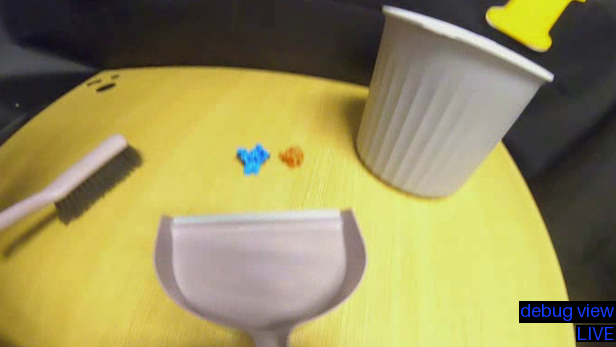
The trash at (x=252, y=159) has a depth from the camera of 38.9 cm.
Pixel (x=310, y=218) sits 31.4 cm from the camera.
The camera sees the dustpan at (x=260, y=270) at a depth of 26.9 cm.
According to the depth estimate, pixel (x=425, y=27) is 24.4 cm from the camera.
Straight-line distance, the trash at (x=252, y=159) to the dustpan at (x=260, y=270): 17.8 cm.
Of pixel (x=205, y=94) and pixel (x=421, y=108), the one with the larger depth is pixel (x=205, y=94).
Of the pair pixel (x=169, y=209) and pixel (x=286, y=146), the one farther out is pixel (x=286, y=146).
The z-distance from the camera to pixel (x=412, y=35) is 26.3 cm.
